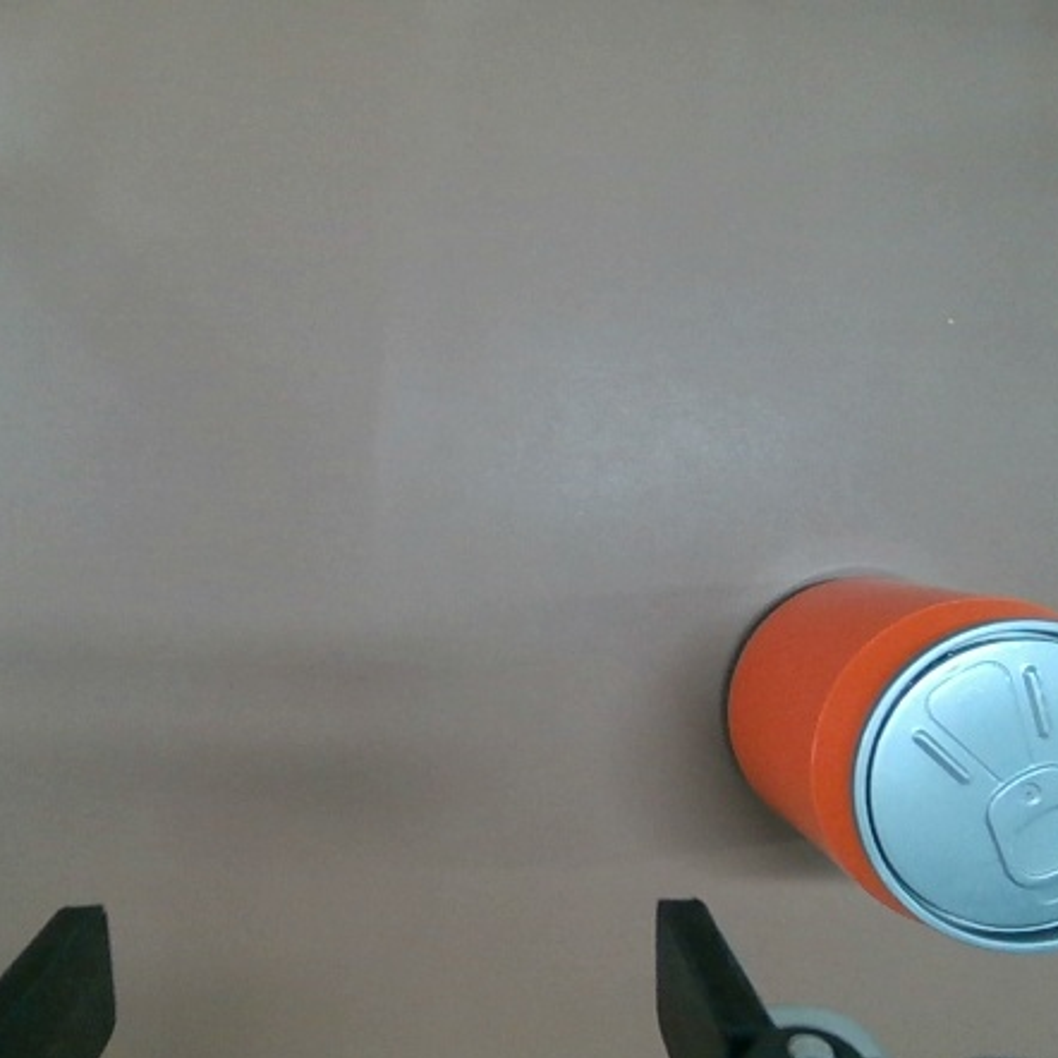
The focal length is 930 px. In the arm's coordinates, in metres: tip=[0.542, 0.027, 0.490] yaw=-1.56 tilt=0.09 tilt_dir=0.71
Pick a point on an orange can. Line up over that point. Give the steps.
Orange can: pixel (984, 759)
Spot straight below the gripper: (466, 630)
Gap right in the picture ≈ 0.257 m
Gap up in the picture ≈ -0.044 m
Picture right, in the arm's axes = (cos(yaw), sin(yaw)) = (cos(-1.56), sin(-1.56)) = (0.011, -1.000)
Picture up, in the arm's axes = (-sin(yaw), cos(yaw)) = (1.000, 0.011)
Move = gap right · picture right + gap up · picture up = 0.257 · (0.011, -1.000) + (-0.044) · (1.000, 0.011) = (-0.041, -0.257) m
New position = tip + move = (0.542, 0.027) + (-0.041, -0.257) = (0.501, -0.230) m
Distance to move = √((-0.041)² + (-0.257)²) = 0.260 m
Lined up already (within 0.02 m)? 0.260 ≥ 0.02, so no
